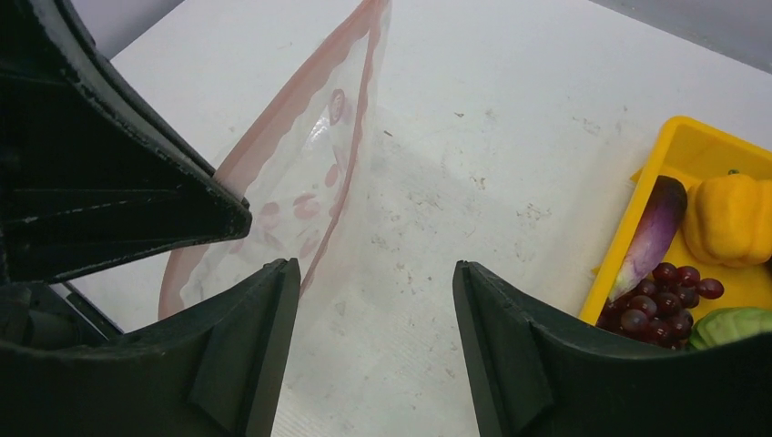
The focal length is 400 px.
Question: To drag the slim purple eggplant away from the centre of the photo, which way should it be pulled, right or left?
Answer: Right.

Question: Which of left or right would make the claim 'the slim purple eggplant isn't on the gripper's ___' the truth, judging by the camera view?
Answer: Left.

